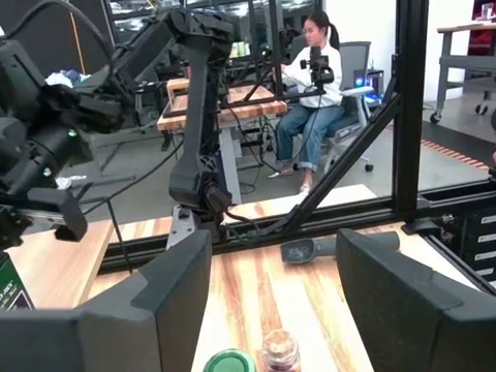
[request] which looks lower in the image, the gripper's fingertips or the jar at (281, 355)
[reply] the jar at (281, 355)
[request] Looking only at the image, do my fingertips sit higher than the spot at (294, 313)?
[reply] yes
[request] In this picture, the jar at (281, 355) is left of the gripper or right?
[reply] right
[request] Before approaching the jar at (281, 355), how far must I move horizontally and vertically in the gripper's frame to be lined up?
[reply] right: 0.9 inches; down: 8.8 inches
